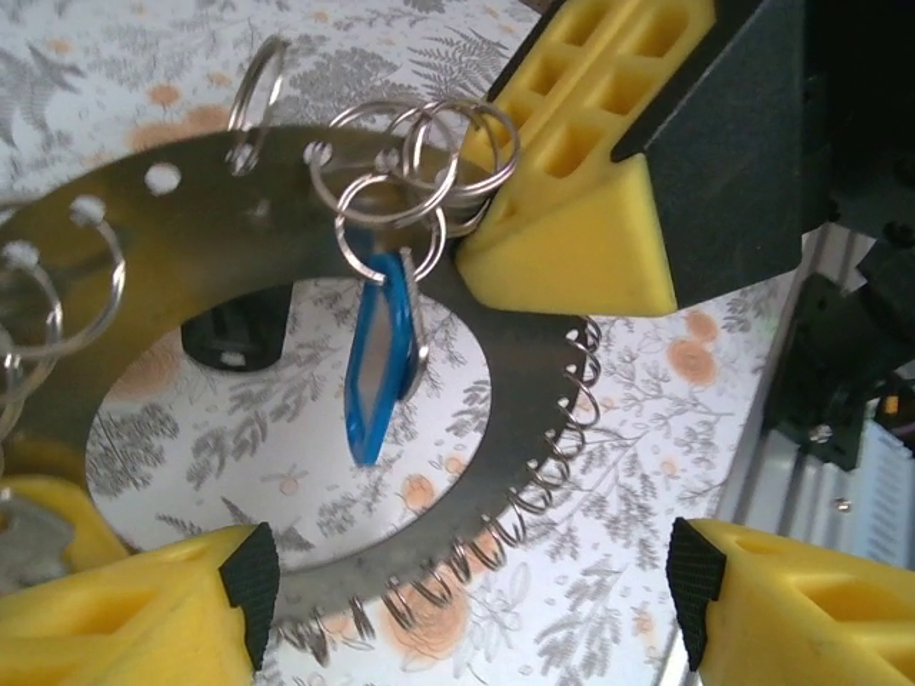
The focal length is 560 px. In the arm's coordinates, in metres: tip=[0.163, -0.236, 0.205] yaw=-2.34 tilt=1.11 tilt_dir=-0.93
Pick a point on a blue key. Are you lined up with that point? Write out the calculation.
Blue key: pixel (375, 372)
Going straight down, the gripper lands at: (343, 673)
Offset right in the image ~ -0.019 m (as if seen from straight overhead; perspective puts the point's pixel right of the landing spot)
Offset up in the image ~ 0.029 m
Image right, in the arm's axes = (cos(yaw), sin(yaw)) = (cos(-2.34), sin(-2.34)) = (-0.696, -0.718)
Image up, in the arm's axes = (-sin(yaw), cos(yaw)) = (0.718, -0.696)
Move = offset right * image right + offset up * image up = -0.019 * (-0.696, -0.718) + 0.029 * (0.718, -0.696) = (0.034, -0.007) m
Goal = tip + move = (0.163, -0.236) + (0.034, -0.007) = (0.197, -0.243) m
Distance to move = sqrt(0.034**2 + (-0.007)**2) = 0.035 m
Lined up (within 0.02 m)? 0.035 >= 0.02, so no
